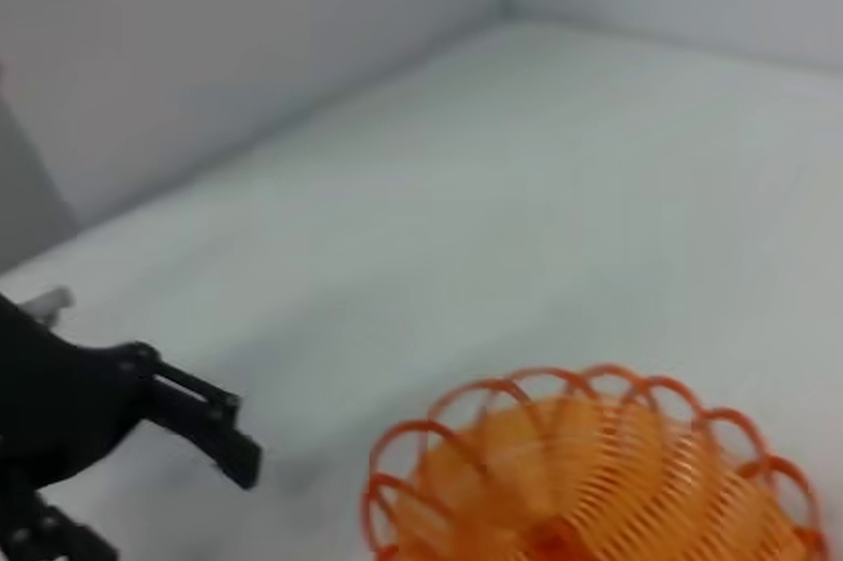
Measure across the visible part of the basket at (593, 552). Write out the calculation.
Actual size ≈ 14.4 cm
Edges: (370, 546), (825, 546)
Apparent size = 825 - 370 = 455 px
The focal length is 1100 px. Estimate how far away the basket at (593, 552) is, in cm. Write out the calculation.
Distance from the camera = focal length · actual size / apparent size = 1100 · 14.4 / 455 = 34.8 cm
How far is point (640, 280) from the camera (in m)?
0.526
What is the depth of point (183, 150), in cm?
88.5
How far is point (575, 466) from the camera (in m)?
0.407
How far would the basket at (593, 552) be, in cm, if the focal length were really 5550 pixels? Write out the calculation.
Distance from the camera = focal length · actual size / apparent size = 5550 · 14.4 / 455 = 175.6 cm
